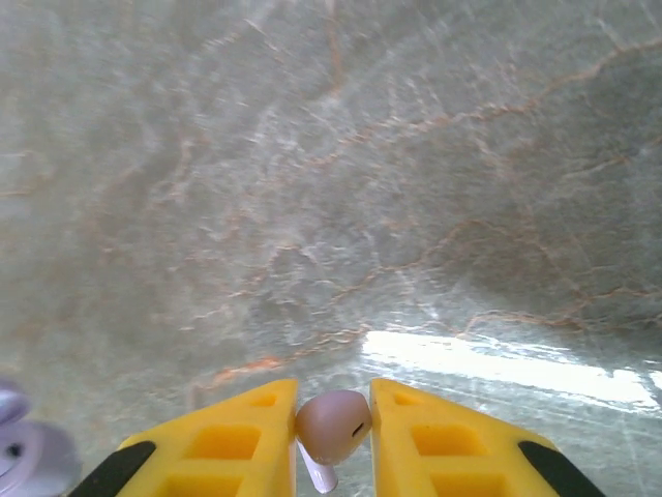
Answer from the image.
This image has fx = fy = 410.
Input: Of the pale earbud near (331, 419) and the spot at (329, 45), which one is farther from the camera?
a. the pale earbud near (331, 419)
b. the spot at (329, 45)
Output: b.
Input: camera distance: the spot at (228, 325) less than the spot at (442, 396)?
a. Yes
b. No
Output: b.
Input: Guess how far the spot at (603, 438) is from the lens.
a. 21.5 cm
b. 94.3 cm
c. 10.3 cm
d. 45.0 cm
Output: c.
Input: Is the distance from the camera to the spot at (130, 90) smaller than the distance from the camera to the spot at (145, 345)?
a. No
b. Yes
Output: b.
Input: How far off is the spot at (127, 177) from whoever took this picture?
a. 10.6 cm
b. 36.8 cm
c. 19.8 cm
d. 68.7 cm
Output: c.
